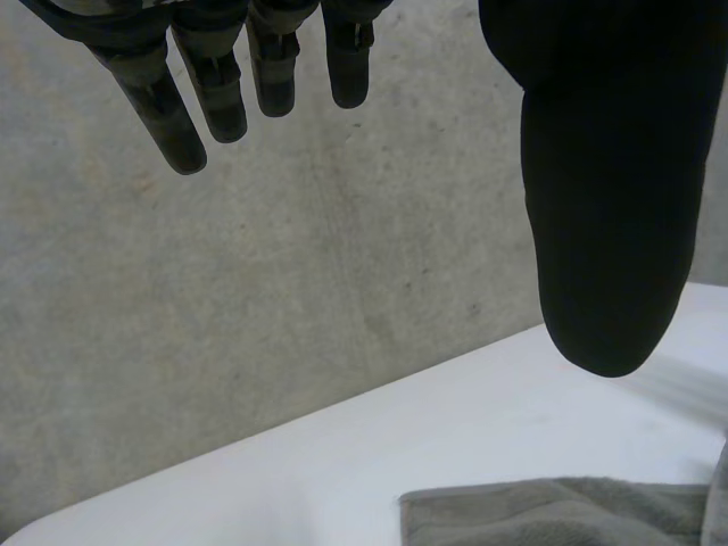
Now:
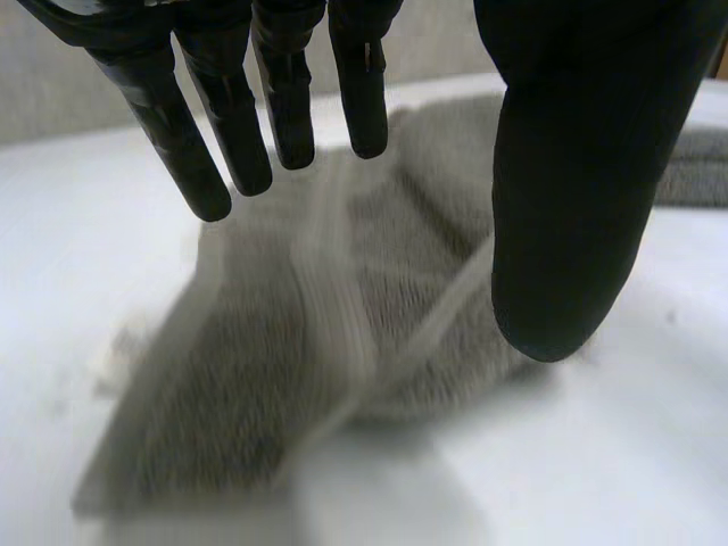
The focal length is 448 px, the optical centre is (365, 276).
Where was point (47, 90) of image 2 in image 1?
[187, 417]
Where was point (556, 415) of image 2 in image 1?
out of view
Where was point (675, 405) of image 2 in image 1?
out of view
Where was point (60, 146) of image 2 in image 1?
[197, 473]
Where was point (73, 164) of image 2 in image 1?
[212, 512]
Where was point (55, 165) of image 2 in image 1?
[196, 514]
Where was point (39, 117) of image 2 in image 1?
[179, 442]
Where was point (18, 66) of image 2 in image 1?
[167, 403]
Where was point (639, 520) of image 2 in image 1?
out of view
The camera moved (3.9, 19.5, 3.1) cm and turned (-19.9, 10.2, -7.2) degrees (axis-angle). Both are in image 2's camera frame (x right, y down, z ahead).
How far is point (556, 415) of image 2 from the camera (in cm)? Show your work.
Match in image 1: out of view, so can't triangulate
Depth ≈ 24.5 cm
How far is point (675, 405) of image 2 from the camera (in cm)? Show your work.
Match in image 1: out of view, so can't triangulate
Depth ≈ 24.4 cm
